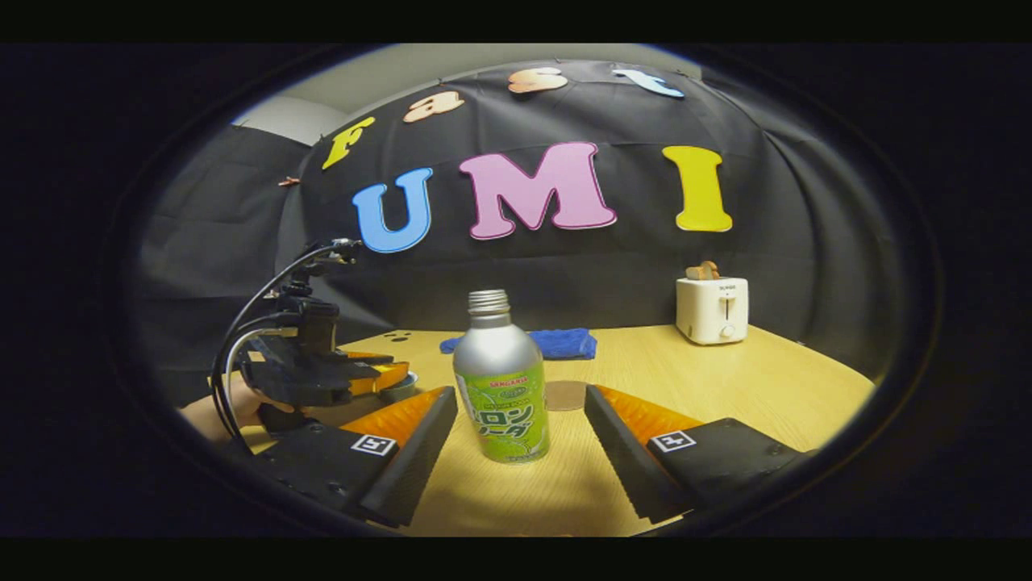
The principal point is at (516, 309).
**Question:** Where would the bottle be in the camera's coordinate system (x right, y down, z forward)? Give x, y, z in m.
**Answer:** (-0.013, 0.037, 0.157)

